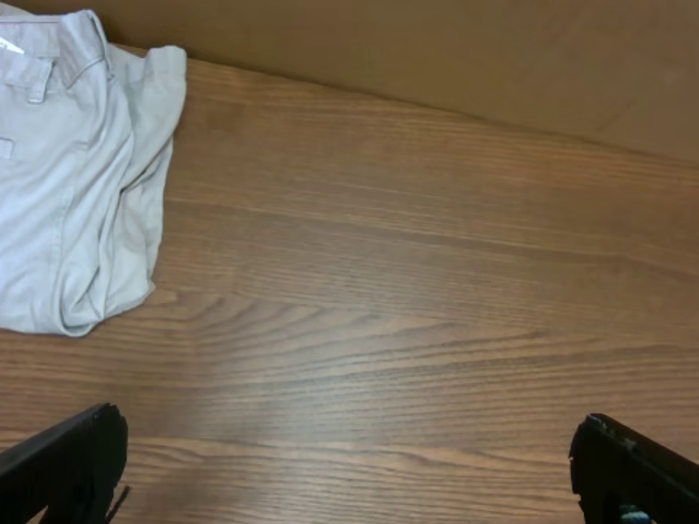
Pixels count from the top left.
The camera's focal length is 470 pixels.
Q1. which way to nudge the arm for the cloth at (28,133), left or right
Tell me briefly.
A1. The answer is left.

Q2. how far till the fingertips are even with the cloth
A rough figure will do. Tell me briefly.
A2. Around 13 inches forward.

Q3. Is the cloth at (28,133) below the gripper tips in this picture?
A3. No.

